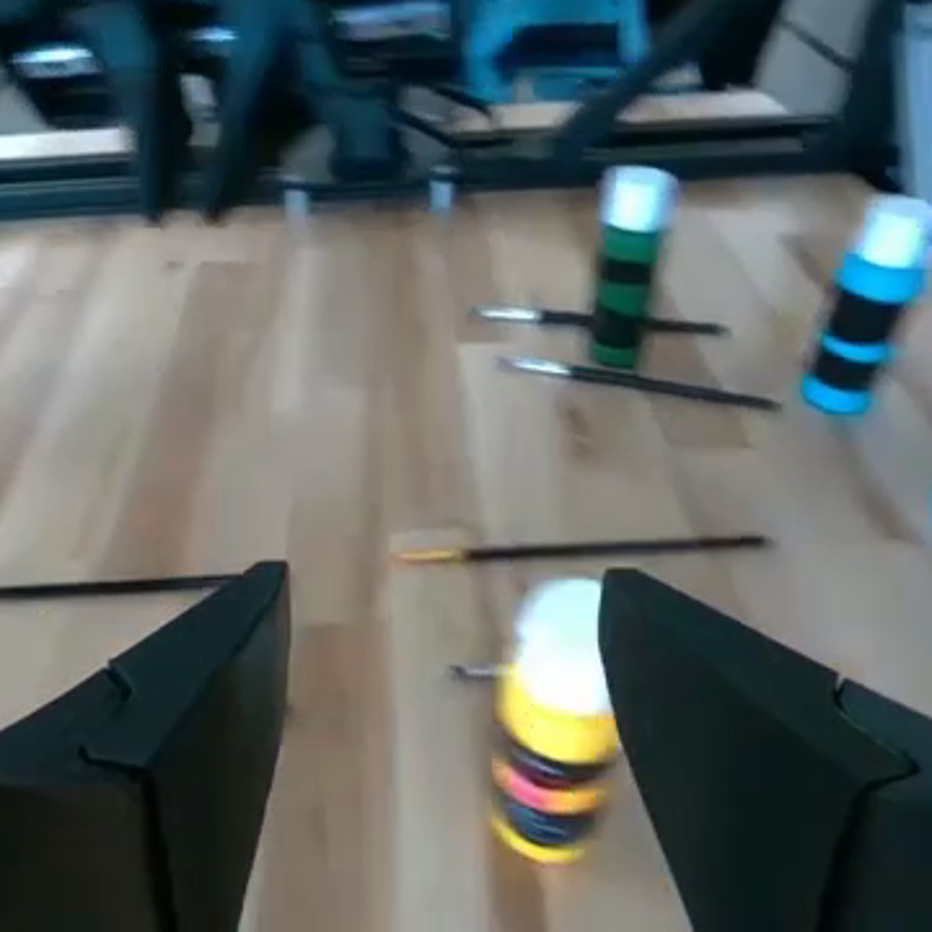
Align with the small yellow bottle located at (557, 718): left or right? right
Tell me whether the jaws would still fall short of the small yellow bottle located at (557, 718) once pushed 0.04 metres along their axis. yes
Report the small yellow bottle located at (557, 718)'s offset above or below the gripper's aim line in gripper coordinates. down 0.073 metres
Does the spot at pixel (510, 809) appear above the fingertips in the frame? no
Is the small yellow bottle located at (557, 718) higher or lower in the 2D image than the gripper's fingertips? lower
